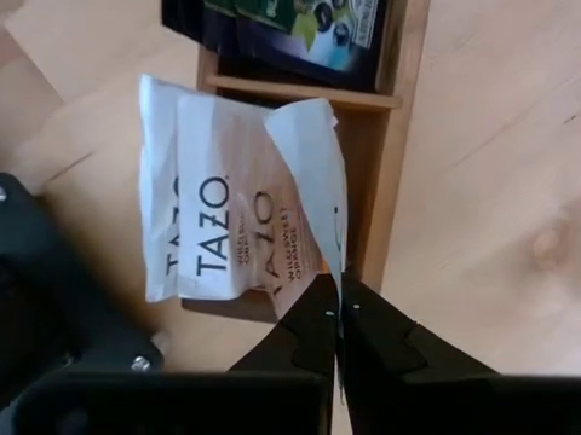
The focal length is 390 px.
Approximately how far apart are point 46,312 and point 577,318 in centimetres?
26.3

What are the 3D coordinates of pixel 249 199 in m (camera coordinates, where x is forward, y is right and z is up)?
(0.125, -0.013, 0.006)

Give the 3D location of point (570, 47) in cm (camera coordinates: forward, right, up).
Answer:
(17.8, 12.7, 7.7)

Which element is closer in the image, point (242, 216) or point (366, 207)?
point (242, 216)

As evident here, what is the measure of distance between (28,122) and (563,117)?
0.263 m

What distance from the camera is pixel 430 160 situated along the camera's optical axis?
0.191 metres

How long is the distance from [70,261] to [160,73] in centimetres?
10.2

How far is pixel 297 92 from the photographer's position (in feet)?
0.476

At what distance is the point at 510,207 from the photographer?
19.2cm

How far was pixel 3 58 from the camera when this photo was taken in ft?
0.637

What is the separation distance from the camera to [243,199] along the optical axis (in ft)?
0.408

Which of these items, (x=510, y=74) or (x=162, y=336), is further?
(x=162, y=336)

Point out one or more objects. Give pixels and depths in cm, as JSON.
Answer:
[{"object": "tea packet", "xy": [210, 206], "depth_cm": 12.0}, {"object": "brown wooden box", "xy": [384, 134], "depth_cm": 14.6}]

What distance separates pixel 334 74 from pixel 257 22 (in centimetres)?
3.6

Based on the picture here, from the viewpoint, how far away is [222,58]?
0.144 m

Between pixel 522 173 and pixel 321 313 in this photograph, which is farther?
pixel 522 173

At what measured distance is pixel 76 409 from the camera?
0.115ft

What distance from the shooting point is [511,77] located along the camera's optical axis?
18.2cm
